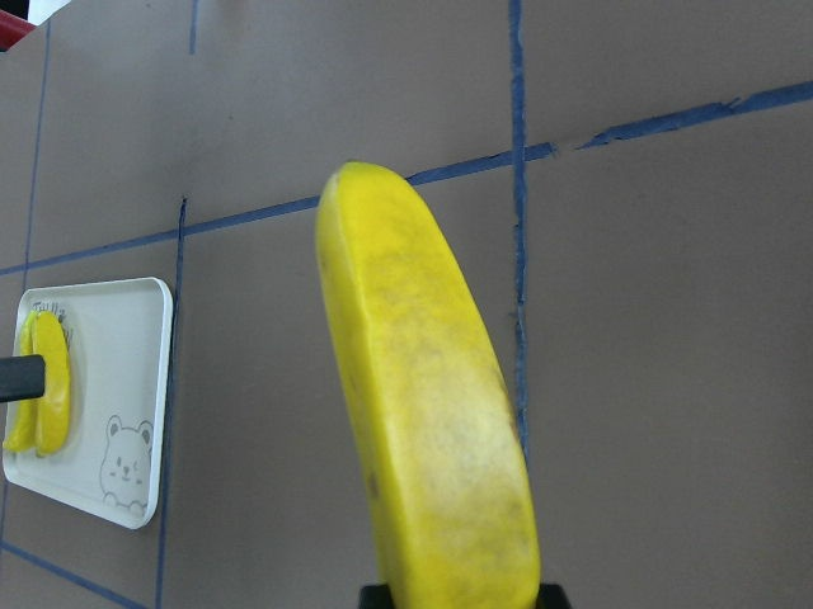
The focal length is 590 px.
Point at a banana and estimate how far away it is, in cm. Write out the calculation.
Location: (430, 412)
Endpoints: (347, 404), (500, 372)
Size in the image = √((500 − 347)² + (404 − 372)²) = 156 px
True size ≈ 3.7 cm
Distance = focal length × true size / size in the image = 590 × 3.7 / 156 = 14.0 cm
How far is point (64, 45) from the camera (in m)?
0.882
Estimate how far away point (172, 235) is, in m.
0.649
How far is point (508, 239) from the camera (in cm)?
40.1
